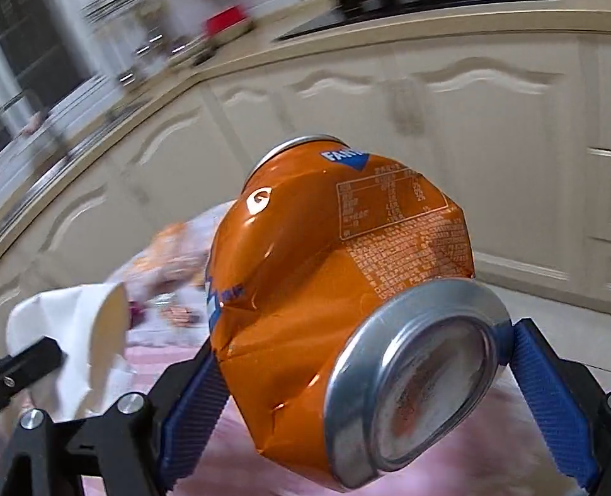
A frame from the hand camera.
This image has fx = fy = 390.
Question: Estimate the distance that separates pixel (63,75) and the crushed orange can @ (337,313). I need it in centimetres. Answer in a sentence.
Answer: Between pixel (63,75) and the crushed orange can @ (337,313), the distance is 198.9 cm.

